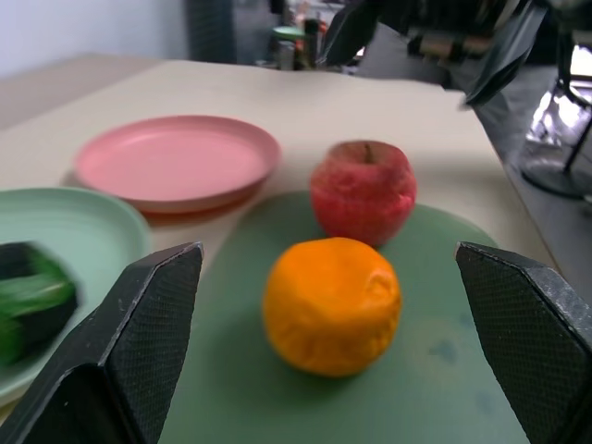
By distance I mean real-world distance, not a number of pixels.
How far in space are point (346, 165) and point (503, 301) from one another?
17.1cm

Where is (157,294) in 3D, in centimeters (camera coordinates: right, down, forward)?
(-2.7, 1.4, 7.2)

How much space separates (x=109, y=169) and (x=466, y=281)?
345 millimetres

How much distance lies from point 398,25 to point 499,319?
20.2 cm

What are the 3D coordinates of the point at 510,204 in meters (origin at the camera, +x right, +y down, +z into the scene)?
(0.200, -0.017, 0.338)

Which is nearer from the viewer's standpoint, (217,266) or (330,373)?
(330,373)

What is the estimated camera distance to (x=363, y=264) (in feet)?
0.57

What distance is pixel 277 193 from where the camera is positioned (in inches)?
13.15

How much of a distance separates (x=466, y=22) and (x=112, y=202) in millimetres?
262

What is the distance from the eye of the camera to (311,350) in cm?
15.8

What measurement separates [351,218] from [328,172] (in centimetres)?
3.5

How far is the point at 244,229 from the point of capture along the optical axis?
285 mm

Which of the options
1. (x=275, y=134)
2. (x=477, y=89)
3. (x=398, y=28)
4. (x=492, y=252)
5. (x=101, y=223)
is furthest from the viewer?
(x=275, y=134)

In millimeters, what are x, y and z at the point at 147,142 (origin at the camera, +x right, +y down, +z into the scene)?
(-165, -89, 402)

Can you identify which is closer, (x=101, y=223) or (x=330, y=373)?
(x=330, y=373)

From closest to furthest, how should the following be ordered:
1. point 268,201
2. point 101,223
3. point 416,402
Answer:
point 416,402
point 101,223
point 268,201

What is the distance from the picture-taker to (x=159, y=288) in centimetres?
7.3

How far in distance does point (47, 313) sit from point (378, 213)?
19.2 centimetres

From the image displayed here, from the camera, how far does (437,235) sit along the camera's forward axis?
0.29 metres

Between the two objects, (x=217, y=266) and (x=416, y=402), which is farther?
(x=217, y=266)

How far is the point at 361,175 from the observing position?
0.770ft

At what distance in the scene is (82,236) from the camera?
263mm

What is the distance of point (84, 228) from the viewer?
0.881ft
